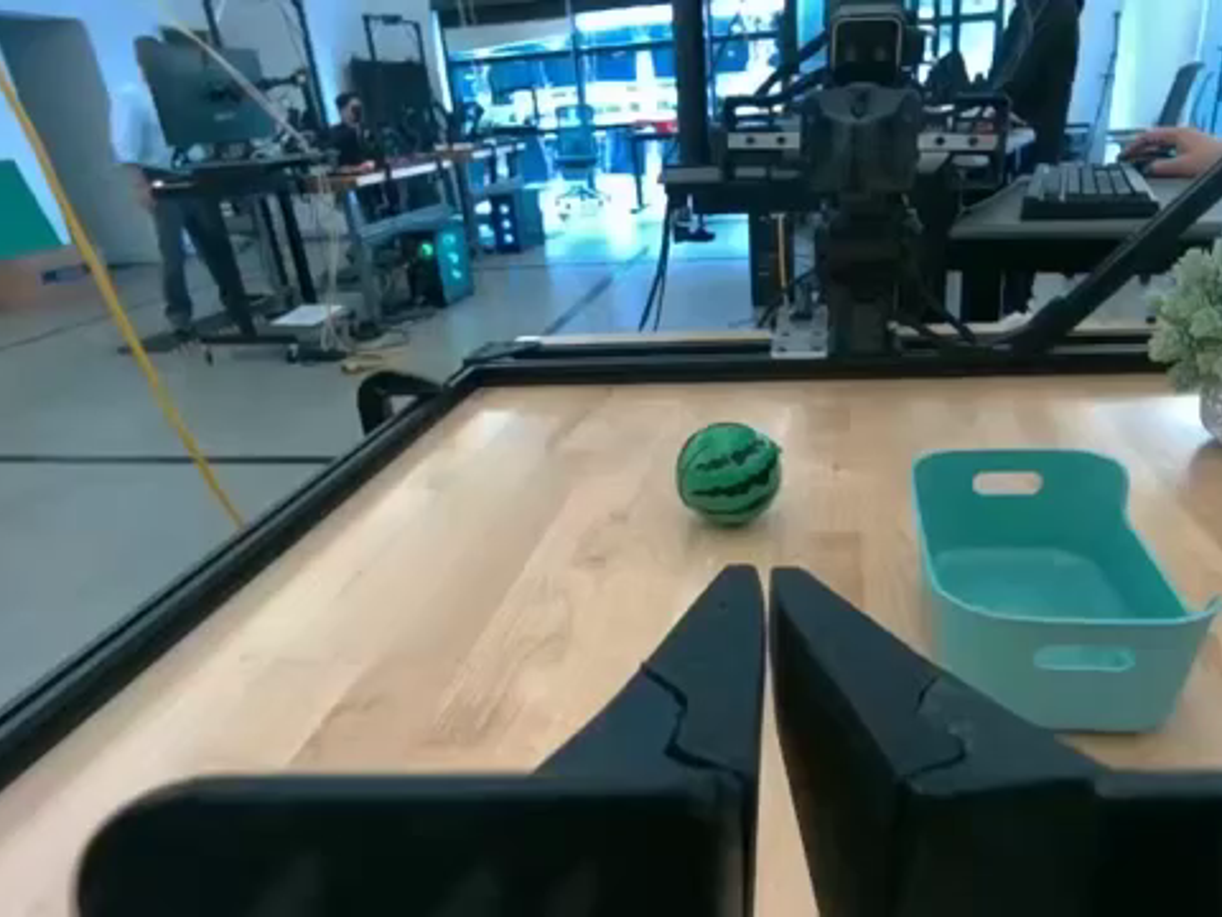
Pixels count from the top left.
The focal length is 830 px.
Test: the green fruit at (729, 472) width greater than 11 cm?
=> no
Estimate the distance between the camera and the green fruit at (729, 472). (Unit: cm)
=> about 46.0 cm
